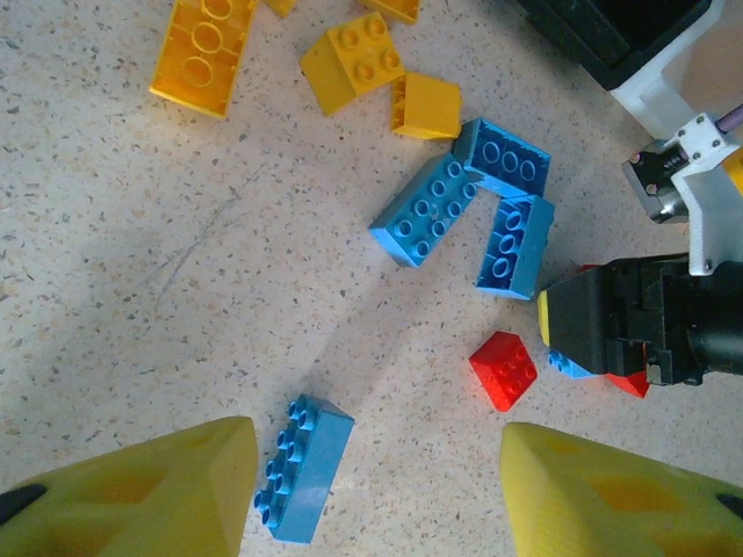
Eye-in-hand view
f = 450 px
- the red plastic brick at column 504, row 368 distance from lens: 11.3 in.
- true width of the red plastic brick at column 504, row 368: 1.3 in.
